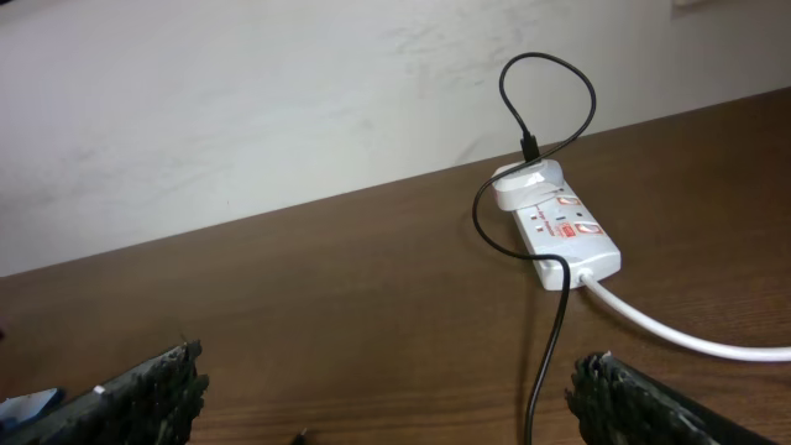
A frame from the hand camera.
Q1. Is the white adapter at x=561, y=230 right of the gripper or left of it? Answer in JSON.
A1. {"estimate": "right"}

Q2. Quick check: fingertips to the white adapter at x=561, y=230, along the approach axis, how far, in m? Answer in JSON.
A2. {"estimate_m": 0.257}

